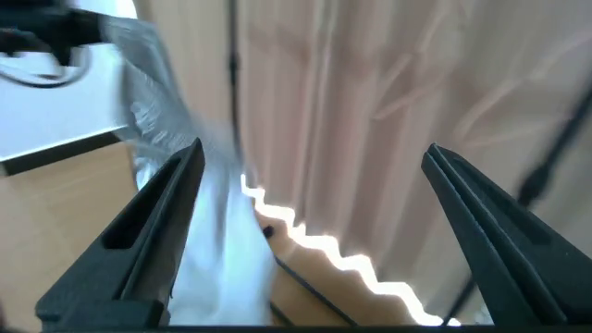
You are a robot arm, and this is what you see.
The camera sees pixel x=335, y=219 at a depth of 1255 mm.
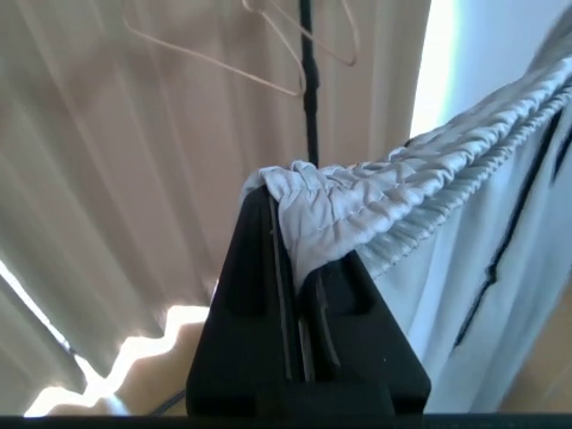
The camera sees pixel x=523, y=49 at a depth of 1154 mm.
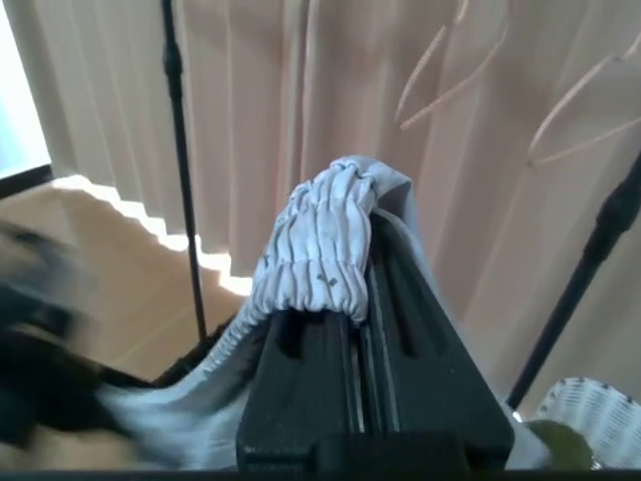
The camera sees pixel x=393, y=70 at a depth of 851 mm.
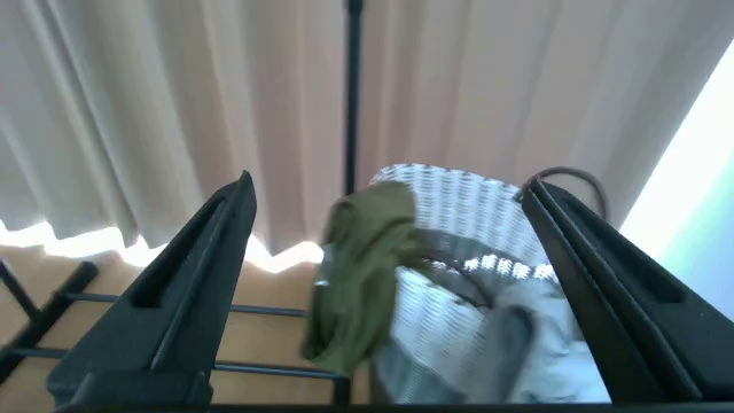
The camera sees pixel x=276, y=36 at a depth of 789 mm.
